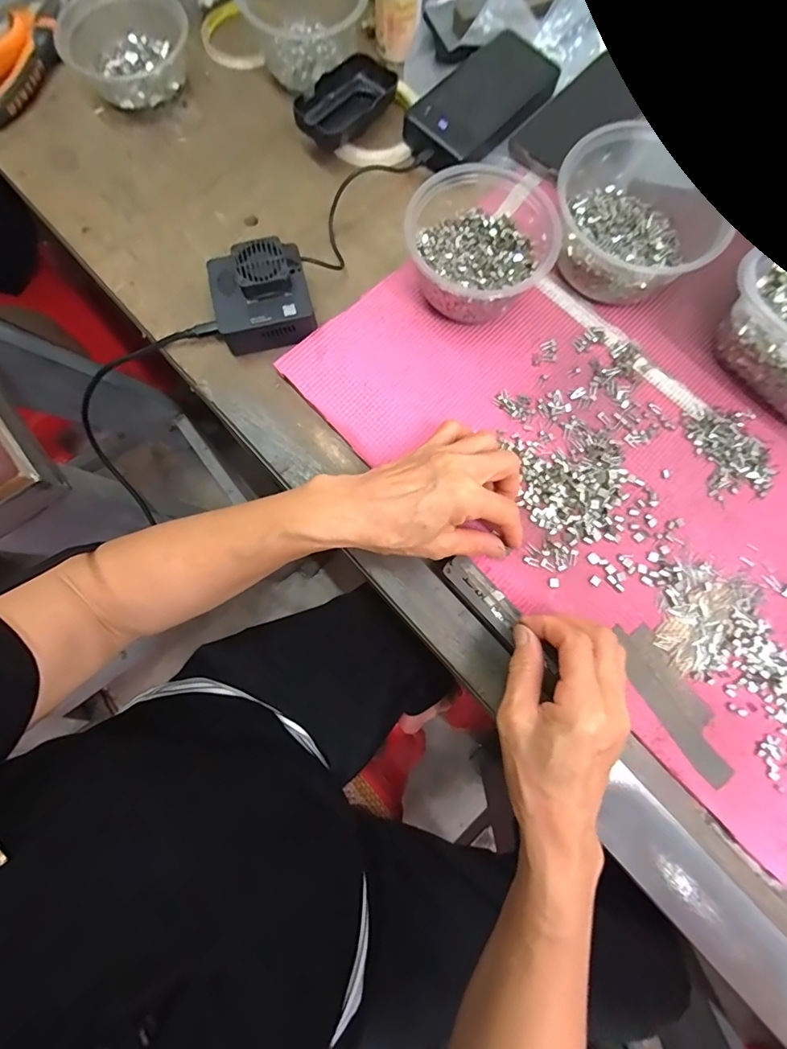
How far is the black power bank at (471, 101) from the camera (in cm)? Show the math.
Edges: (412, 155), (534, 47)
Actual span: about 15.3 cm
Apparent span = sqrt((534 - 412)^2 + (155 - 47)^2) = 163 px
Focal length: about 450 px
Distance = focal length * actual span / apparent span = 450 * 15.3 / 163 = 42.2 cm
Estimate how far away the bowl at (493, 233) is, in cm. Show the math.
Edges: (483, 162), (483, 324)
Actual span: about 13.3 cm
Apparent span = 324 - 162 = 162 px
Distance = focal length * actual span / apparent span = 450 * 13.3 / 162 = 36.9 cm
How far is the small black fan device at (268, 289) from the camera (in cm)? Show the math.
Edges: (250, 240), (274, 349)
Actual span: about 9.3 cm
Apparent span = sqrt((274 - 250)^2 + (349 - 240)^2) = 112 px
Distance = focal length * actual span / apparent span = 450 * 9.3 / 112 = 37.4 cm
